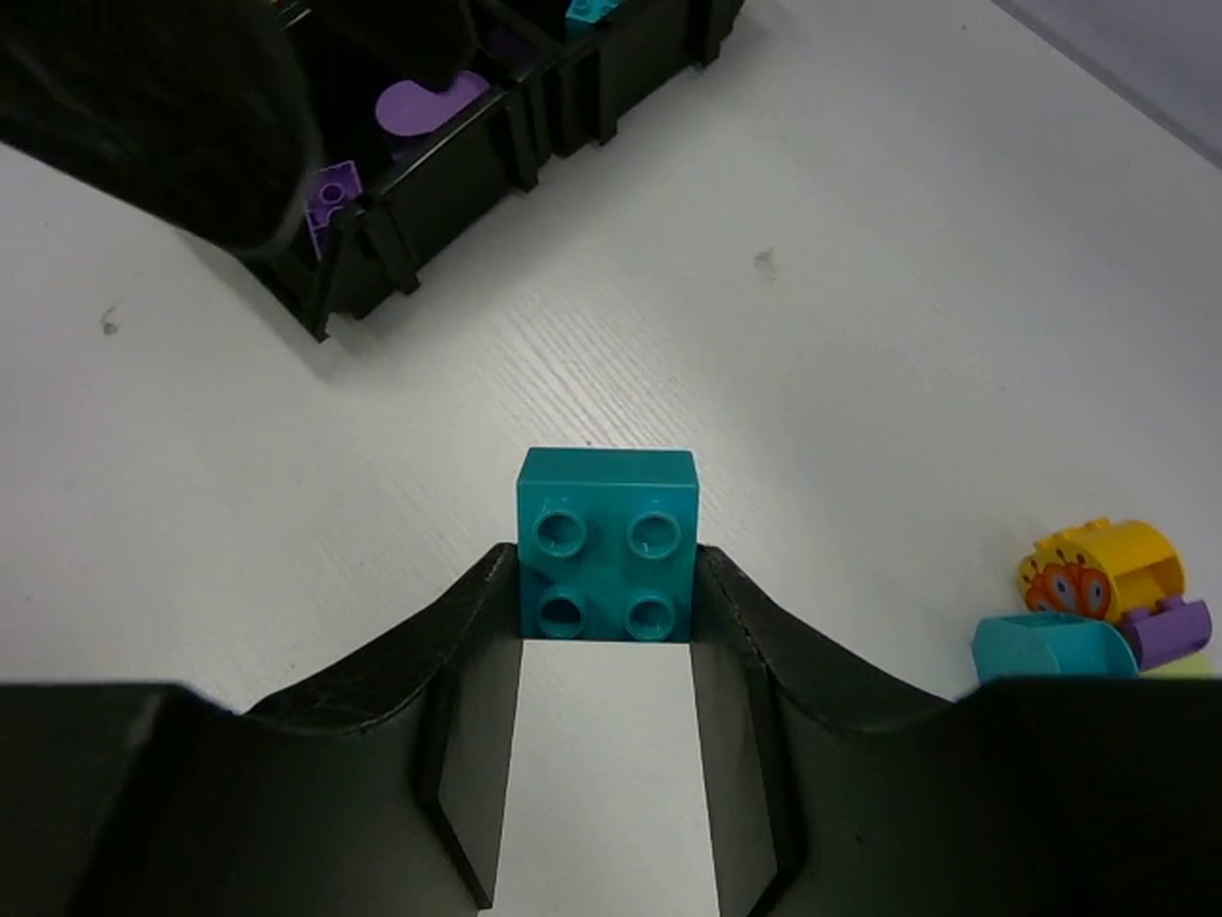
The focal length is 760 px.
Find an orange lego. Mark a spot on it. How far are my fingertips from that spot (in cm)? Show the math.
Where the fingertips would meet: pixel (604, 561), depth ≈ 14.9 cm
Orange lego: pixel (1100, 572), depth ≈ 29.7 cm
Ahead = object depth - fingertip depth = 29.7 - 14.9 = 14.8 cm
Right of the fingertips ≈ 19.8 cm
Down from the fingertips ≈ 2.6 cm
Total distance = sqrt(ahead^2 + right^2 + down^2) = sqrt(14.8^2 + 19.8^2 + 2.6^2) = 24.9 cm
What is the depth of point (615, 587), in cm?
13.2
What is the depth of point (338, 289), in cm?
36.2
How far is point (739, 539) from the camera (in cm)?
36.0
